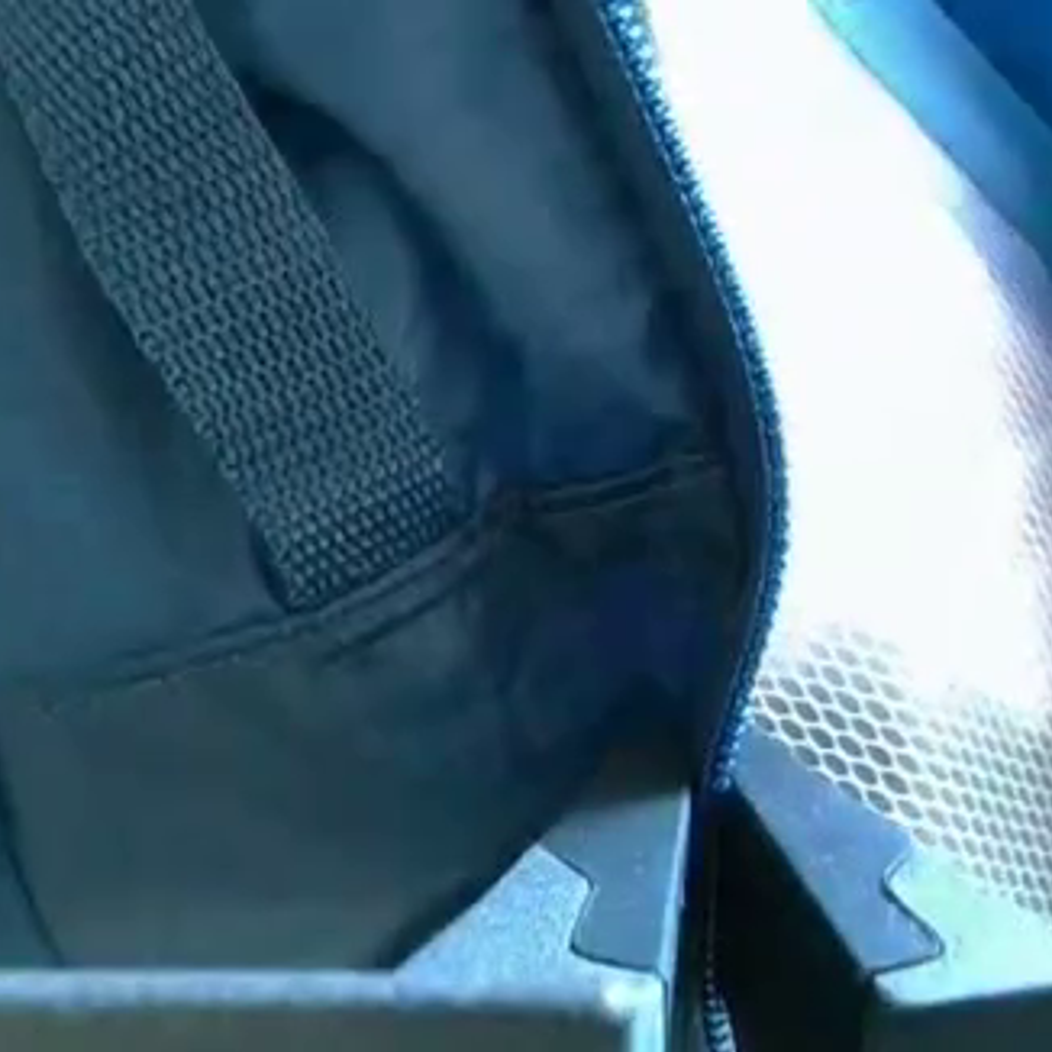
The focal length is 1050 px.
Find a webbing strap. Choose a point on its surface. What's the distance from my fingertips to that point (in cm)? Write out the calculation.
Where the fingertips would meet: at (702, 763), depth ≈ 10.9 cm
Webbing strap: at (214, 324), depth ≈ 9.1 cm
Forward = object depth − fingertip depth = 9.1 − 10.9 = -1.8 cm
Right of the fingertips ≈ -4.4 cm
Down from the fingertips ≈ -4.1 cm
Distance = √(forward² + right² + down²) = √((-1.8)² + (-4.4)² + (-4.1)²) = 6.3 cm
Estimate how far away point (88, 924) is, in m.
0.103
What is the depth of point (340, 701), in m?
0.098
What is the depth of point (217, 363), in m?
0.091
